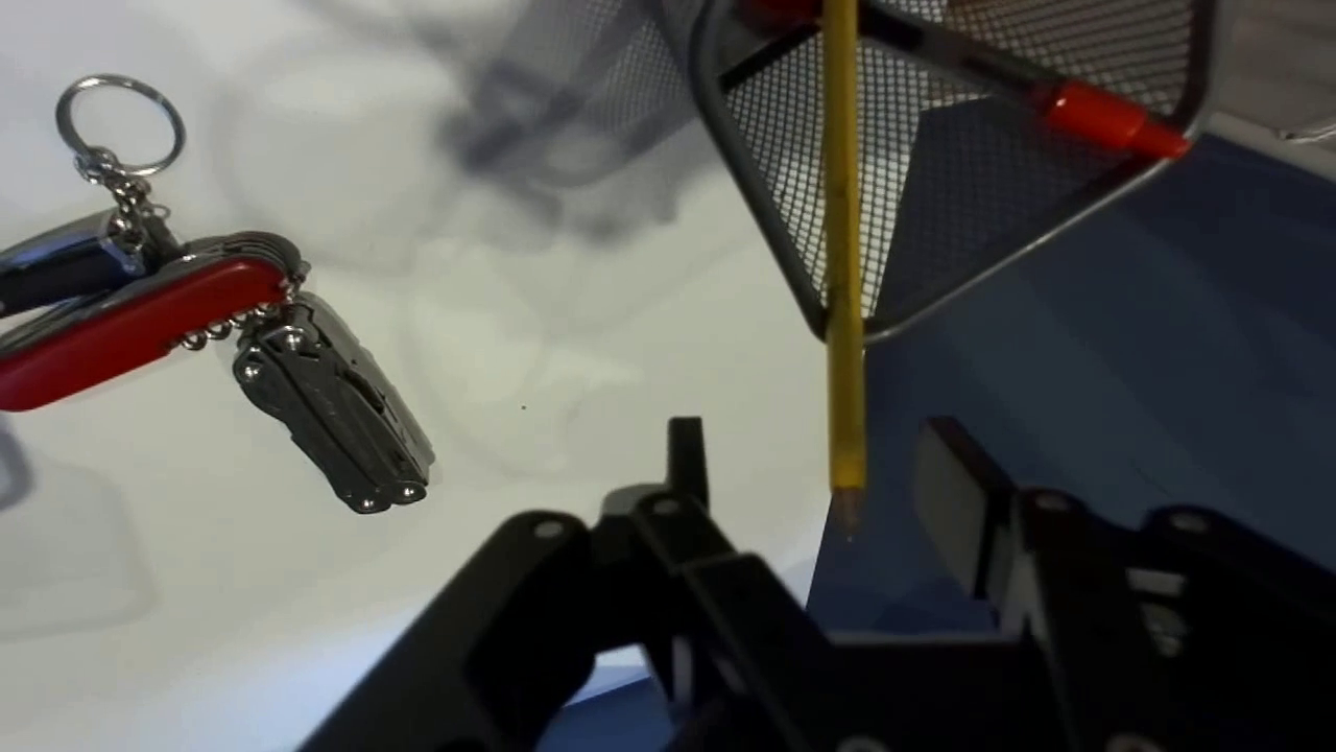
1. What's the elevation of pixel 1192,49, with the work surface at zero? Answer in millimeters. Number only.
120
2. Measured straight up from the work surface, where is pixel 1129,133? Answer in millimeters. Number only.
124
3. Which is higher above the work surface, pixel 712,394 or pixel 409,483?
pixel 409,483
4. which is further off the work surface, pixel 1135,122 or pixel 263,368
pixel 1135,122
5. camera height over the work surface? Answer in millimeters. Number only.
224
